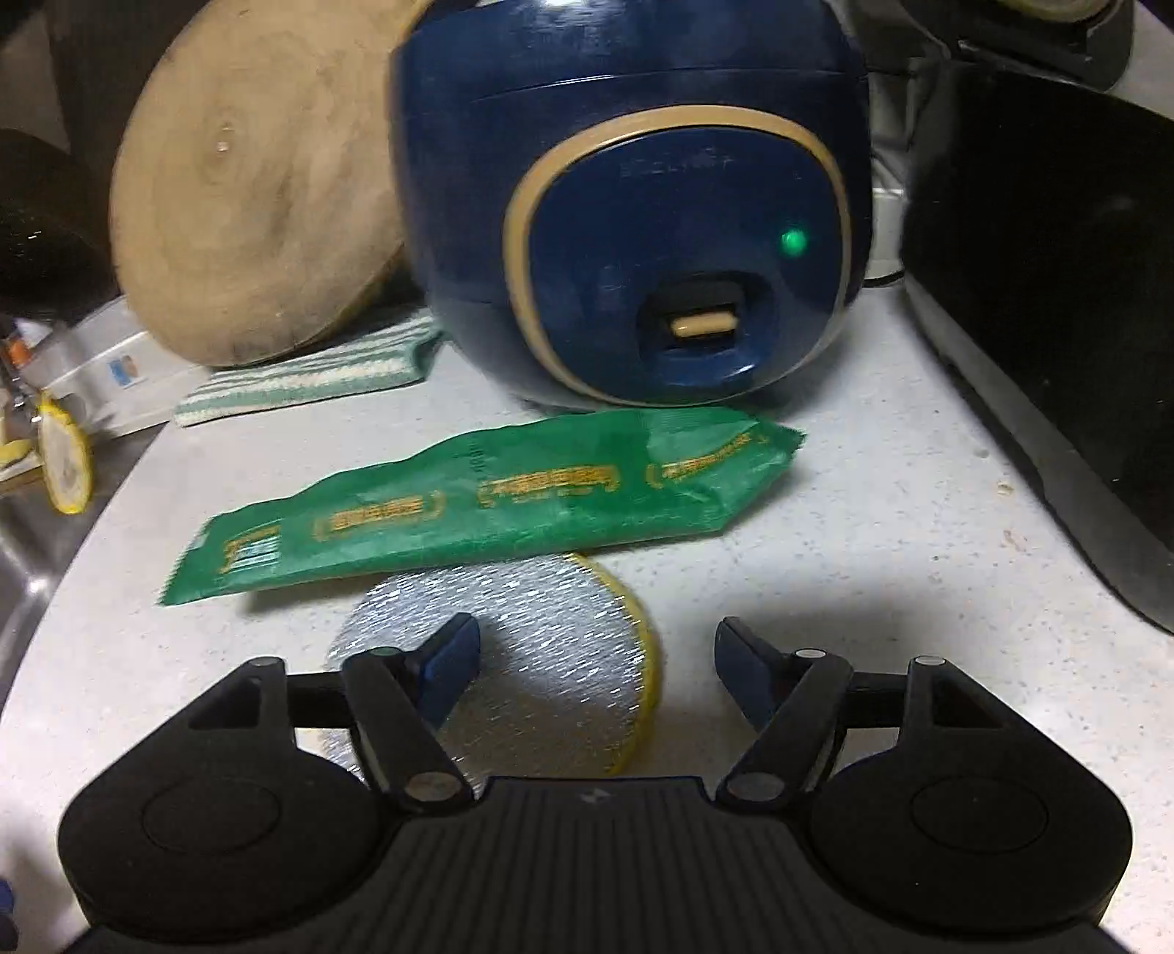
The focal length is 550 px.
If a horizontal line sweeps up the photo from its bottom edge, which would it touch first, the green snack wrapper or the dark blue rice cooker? the green snack wrapper
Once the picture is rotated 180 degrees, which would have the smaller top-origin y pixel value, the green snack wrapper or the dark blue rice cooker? the green snack wrapper
